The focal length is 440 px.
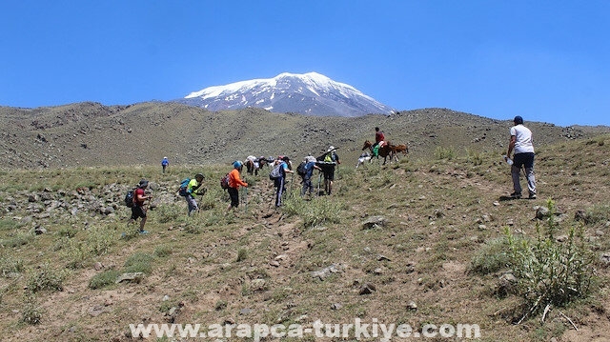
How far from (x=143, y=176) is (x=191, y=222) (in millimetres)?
11980

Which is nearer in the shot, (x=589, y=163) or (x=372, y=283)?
(x=372, y=283)

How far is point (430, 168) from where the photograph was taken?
15.0 m

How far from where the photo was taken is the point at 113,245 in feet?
36.9

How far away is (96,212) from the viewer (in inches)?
642

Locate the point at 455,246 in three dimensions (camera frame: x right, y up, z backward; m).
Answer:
(2.45, -1.23, -7.15)

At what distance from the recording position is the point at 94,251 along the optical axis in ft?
34.7

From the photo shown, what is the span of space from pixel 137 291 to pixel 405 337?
512 centimetres

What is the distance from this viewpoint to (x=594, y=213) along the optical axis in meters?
6.79

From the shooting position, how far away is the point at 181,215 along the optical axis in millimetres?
14125

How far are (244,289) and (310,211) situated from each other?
3868mm

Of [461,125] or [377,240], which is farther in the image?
[461,125]

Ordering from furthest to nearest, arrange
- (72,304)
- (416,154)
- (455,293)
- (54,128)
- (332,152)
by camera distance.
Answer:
(54,128)
(416,154)
(332,152)
(72,304)
(455,293)

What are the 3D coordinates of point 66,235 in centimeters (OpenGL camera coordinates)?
(-705, -191, -1295)

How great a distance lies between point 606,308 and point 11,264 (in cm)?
1119

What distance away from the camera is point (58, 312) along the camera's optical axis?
7328 mm

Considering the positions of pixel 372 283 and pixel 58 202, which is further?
pixel 58 202

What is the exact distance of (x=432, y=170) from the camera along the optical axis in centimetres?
1467

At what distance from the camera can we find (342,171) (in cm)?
1881

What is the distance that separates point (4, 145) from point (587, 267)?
68.5m

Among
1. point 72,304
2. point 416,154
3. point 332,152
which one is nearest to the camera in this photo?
point 72,304

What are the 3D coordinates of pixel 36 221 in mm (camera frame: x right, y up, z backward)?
(-9279, -1747, -15156)

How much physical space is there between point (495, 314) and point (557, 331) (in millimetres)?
686
